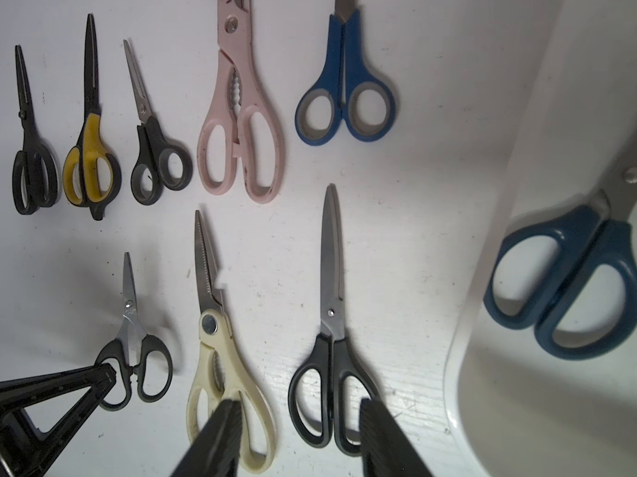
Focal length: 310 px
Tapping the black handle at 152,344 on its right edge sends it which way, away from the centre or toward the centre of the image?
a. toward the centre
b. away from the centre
b. away from the centre
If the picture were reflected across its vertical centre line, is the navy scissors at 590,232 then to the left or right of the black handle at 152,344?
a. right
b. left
b. left
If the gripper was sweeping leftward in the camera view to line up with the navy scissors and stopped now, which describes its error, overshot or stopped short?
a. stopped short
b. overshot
b. overshot
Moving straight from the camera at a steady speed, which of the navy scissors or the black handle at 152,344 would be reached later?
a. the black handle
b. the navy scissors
a. the black handle
